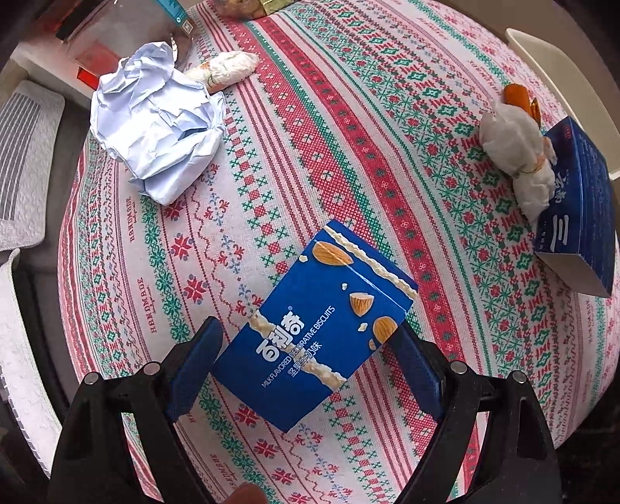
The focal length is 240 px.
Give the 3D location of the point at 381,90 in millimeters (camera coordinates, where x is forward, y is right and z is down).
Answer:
(125, 51, -110)

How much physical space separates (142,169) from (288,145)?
8.6cm

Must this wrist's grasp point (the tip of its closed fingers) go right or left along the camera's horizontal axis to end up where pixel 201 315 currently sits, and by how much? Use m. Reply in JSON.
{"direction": "left", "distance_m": 0.063}

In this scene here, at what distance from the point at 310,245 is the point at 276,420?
9.3cm

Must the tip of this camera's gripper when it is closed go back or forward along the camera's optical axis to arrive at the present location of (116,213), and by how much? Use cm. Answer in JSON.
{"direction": "forward", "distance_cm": 3.0}

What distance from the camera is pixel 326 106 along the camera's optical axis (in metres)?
0.13

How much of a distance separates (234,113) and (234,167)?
0.05m

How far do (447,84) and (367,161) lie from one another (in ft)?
0.32

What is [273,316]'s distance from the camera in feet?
0.35

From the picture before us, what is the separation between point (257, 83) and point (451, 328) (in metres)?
0.21

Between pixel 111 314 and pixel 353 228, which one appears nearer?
pixel 353 228

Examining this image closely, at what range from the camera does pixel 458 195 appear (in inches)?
4.37

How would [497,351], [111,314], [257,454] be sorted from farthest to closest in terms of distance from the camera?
[111,314] > [257,454] > [497,351]

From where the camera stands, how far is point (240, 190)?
136mm

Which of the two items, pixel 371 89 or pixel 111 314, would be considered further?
pixel 111 314

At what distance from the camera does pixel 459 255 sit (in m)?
0.11

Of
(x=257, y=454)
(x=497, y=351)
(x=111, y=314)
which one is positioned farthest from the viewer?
(x=111, y=314)

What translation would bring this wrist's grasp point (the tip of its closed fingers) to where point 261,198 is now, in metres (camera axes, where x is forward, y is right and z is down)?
(0.001, -0.025, -0.068)

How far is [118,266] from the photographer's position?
0.502 feet

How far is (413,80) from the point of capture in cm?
12.1

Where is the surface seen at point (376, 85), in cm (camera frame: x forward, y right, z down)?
(12.6, 4.8, -11.6)

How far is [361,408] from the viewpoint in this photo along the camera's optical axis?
111 mm

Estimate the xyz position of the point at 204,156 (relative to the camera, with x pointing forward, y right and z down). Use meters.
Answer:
(0.113, -0.054, -0.054)

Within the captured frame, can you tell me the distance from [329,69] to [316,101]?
0.116 feet

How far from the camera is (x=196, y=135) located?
0.11 meters

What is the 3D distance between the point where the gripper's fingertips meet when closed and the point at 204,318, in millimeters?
61
